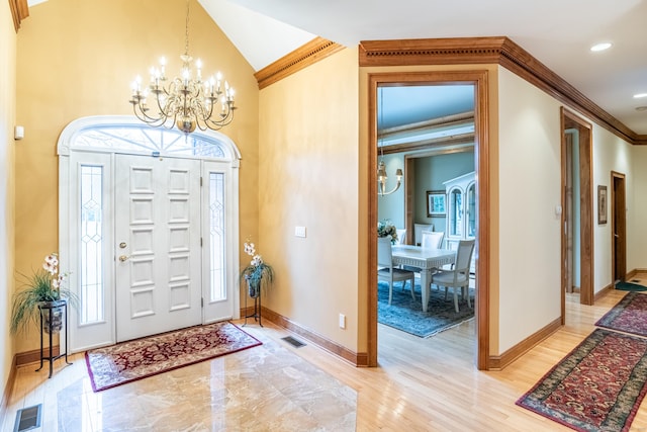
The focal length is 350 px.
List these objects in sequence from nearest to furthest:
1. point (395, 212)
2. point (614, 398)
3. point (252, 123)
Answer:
1. point (614, 398)
2. point (252, 123)
3. point (395, 212)

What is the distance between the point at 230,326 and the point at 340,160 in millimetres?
2436

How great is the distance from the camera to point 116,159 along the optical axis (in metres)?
3.70

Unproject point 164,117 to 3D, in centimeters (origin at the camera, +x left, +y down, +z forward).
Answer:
(171, -105, 376)

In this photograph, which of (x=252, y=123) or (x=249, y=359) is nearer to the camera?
(x=249, y=359)

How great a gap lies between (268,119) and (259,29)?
102cm

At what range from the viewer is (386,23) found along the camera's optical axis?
2756 millimetres

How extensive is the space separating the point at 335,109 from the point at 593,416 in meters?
3.16

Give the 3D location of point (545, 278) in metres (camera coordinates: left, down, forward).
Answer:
(-2.44, 0.69, 3.86)

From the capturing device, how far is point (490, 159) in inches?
123

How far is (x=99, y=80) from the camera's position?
3.59 meters

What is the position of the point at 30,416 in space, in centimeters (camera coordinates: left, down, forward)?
(204, 140, 245)

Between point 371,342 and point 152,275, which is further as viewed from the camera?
point 152,275

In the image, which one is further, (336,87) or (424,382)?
(336,87)

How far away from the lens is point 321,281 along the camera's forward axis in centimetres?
365

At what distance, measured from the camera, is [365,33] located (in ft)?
9.61

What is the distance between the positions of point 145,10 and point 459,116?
4.62 meters

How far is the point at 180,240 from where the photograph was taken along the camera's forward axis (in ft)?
13.6

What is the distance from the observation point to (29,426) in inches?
91.8

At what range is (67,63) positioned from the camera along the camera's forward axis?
342 cm

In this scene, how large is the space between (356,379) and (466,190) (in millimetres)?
5544

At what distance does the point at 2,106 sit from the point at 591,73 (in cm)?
543

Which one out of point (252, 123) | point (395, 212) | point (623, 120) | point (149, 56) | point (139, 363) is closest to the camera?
point (139, 363)
